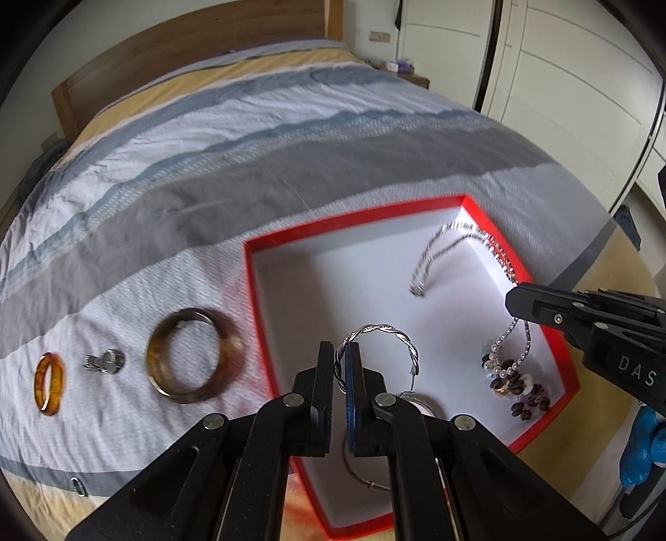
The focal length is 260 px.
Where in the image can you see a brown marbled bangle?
(194, 360)

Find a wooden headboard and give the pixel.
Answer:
(187, 54)

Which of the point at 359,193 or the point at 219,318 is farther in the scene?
the point at 359,193

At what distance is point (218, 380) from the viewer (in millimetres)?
156

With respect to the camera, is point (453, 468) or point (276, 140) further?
point (276, 140)

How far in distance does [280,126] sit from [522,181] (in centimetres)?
42.6

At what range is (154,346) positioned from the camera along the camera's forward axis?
163 millimetres

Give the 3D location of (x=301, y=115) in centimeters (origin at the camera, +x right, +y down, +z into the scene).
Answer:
(-7.3, -33.1, 42.3)

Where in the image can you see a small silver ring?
(104,361)

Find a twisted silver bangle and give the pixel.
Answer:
(383,328)

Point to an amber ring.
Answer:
(51, 383)

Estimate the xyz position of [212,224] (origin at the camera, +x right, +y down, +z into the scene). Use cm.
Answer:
(-13.1, -6.1, 24.0)

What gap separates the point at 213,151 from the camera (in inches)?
13.48

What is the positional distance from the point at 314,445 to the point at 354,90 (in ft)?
2.606

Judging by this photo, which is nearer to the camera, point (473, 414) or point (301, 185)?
point (473, 414)

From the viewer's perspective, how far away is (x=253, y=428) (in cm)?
6.4

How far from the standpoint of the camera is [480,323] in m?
0.188

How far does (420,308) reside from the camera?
7.75 inches

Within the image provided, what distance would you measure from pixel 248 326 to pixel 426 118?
520mm

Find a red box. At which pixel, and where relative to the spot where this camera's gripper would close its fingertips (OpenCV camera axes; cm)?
[354,223], offset (1.3, -8.4, 7.5)

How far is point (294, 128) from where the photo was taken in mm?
381

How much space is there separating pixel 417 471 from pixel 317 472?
112mm

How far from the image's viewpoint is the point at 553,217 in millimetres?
271
